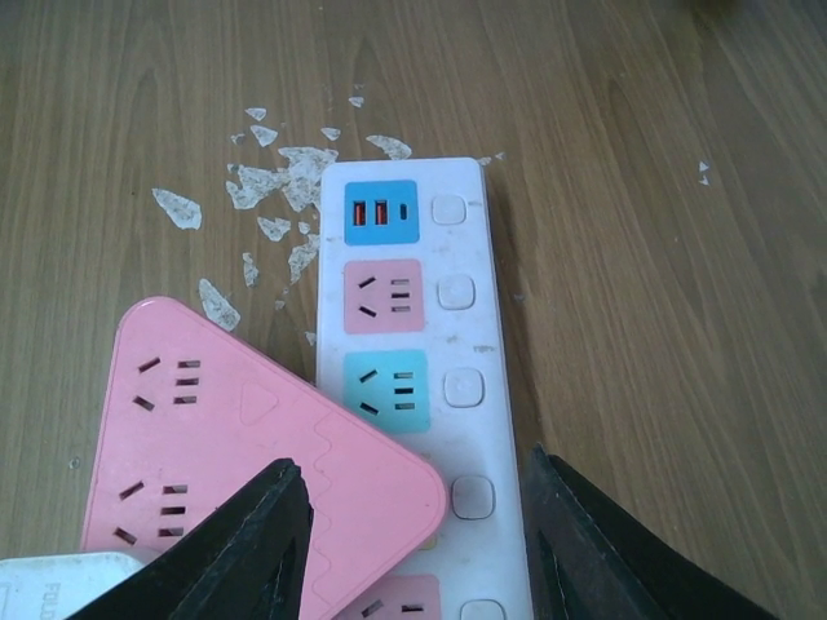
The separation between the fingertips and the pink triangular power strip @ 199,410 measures 105 mm.
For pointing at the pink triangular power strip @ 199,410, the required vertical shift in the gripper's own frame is down.
